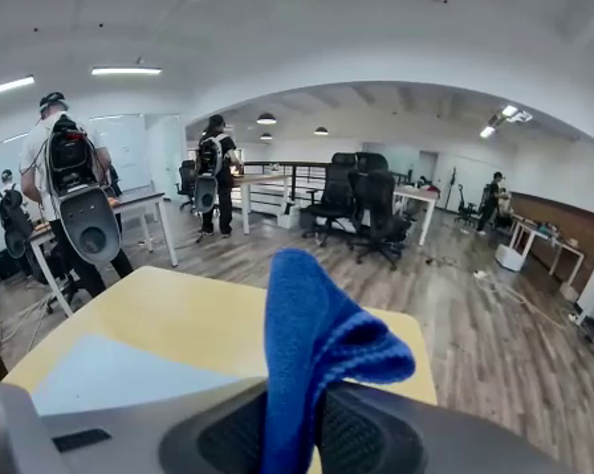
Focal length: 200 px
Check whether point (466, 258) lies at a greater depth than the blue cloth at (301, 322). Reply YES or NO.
YES
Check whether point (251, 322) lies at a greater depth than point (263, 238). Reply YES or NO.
NO
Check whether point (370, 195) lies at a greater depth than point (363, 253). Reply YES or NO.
NO
